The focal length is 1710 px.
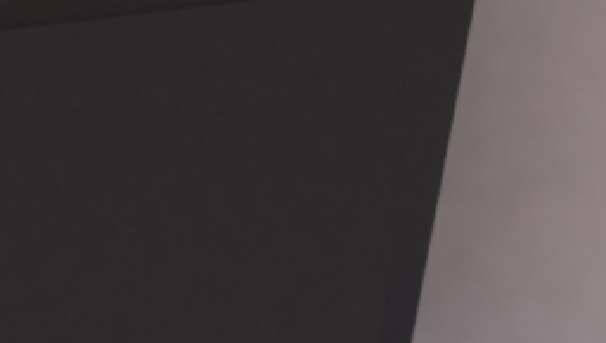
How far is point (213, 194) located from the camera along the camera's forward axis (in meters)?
0.359

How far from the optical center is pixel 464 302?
540 millimetres

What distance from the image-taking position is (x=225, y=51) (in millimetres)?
315

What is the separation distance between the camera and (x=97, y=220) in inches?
14.19
